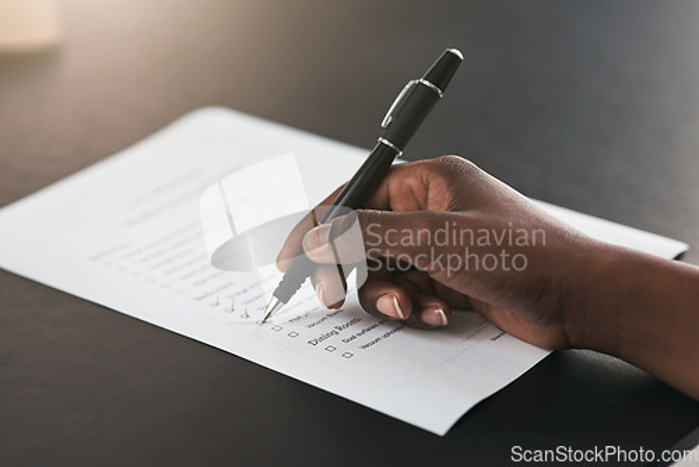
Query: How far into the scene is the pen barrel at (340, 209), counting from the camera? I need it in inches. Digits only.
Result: 22.2
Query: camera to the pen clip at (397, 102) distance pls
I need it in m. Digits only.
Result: 0.574
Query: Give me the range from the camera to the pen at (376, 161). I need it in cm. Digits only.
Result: 57.1
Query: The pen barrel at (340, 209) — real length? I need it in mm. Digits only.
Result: 73
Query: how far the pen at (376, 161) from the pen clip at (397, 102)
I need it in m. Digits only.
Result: 0.025
